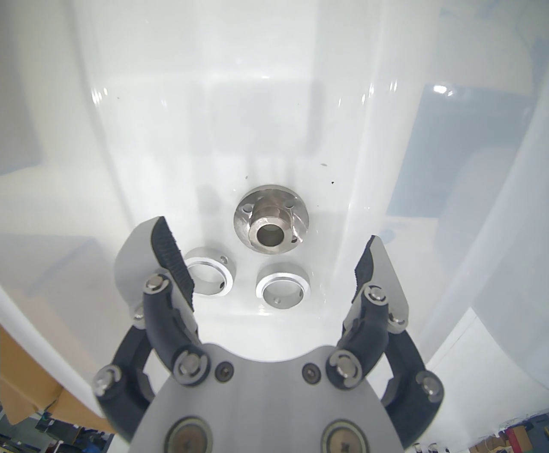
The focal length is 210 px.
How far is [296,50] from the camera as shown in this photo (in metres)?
0.109

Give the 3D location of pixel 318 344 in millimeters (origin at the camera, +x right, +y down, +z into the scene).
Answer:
(60, 135, 238)

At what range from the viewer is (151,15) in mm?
102

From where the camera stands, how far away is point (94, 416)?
29.1 centimetres

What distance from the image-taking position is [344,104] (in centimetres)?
12.0

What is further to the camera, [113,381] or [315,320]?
[315,320]

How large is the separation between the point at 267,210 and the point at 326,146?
0.184 feet

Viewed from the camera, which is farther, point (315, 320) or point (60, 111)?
point (315, 320)

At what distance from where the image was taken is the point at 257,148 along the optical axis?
0.447ft

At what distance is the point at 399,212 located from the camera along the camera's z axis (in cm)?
15.2

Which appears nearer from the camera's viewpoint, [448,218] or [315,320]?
[448,218]

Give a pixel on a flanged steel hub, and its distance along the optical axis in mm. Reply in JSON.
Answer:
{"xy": [270, 225], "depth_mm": 139}

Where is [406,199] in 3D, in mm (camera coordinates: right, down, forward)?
(101, -22, 146)

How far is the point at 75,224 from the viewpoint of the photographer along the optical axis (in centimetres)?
17.4

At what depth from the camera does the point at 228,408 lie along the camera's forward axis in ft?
0.166

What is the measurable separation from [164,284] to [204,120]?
0.338ft

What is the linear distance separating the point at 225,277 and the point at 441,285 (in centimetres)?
20.3

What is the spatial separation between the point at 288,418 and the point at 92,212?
0.202 meters
